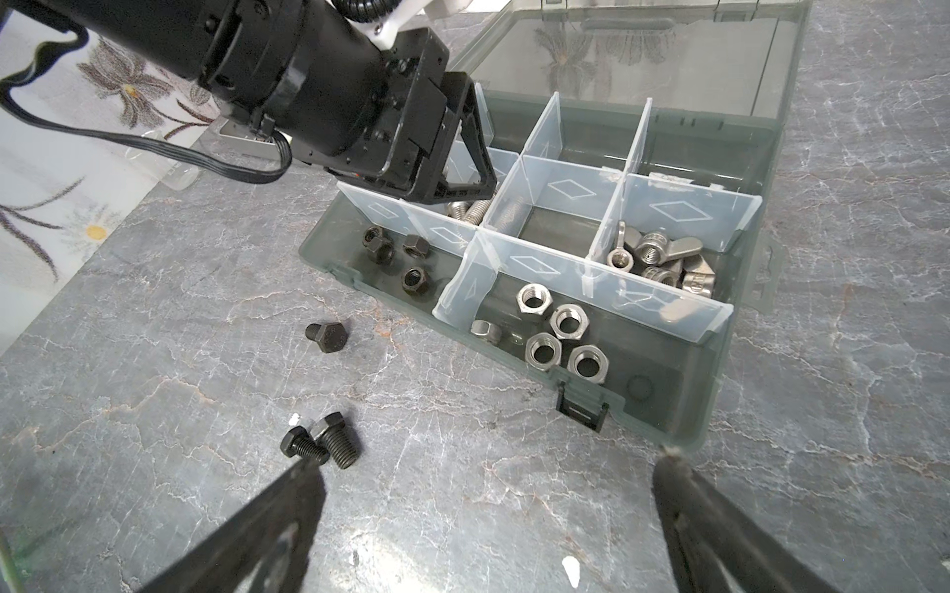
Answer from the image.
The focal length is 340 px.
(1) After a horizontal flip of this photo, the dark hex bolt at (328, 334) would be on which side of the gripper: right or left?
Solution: right
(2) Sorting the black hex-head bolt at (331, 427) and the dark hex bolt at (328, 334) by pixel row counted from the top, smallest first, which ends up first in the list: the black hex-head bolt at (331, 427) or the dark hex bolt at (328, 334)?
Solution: the dark hex bolt
